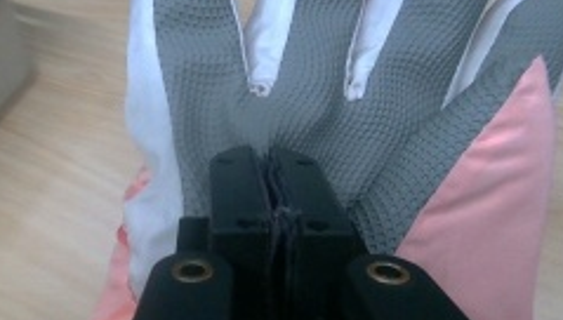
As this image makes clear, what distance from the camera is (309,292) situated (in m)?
0.08

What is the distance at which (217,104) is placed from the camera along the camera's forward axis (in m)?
0.12

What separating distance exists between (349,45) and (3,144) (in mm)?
259

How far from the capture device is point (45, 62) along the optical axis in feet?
1.15

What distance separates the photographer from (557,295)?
262mm

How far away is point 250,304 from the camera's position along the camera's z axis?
0.08m

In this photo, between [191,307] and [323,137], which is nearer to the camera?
[191,307]

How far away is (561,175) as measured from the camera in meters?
0.30

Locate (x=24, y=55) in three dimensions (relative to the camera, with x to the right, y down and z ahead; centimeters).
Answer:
(-17.1, -7.0, 32.2)

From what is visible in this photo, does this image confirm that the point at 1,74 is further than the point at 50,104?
No

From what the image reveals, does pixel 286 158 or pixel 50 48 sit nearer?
pixel 286 158

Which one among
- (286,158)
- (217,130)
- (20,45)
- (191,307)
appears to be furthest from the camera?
(20,45)

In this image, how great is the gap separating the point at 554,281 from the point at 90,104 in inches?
11.08

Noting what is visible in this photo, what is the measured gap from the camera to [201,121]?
12.0 cm

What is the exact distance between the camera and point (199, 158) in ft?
0.38

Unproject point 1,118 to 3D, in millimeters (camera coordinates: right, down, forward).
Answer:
(-186, -28, 318)

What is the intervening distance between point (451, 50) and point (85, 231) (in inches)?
8.49

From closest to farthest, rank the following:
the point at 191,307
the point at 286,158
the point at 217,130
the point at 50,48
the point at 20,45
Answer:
the point at 191,307 → the point at 286,158 → the point at 217,130 → the point at 20,45 → the point at 50,48

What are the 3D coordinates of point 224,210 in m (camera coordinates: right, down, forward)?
(-0.009, 0.008, 0.081)

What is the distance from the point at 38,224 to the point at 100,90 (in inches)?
4.18

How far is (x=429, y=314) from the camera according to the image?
0.212ft

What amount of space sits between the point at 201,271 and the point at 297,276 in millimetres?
16

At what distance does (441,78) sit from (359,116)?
2.1 centimetres
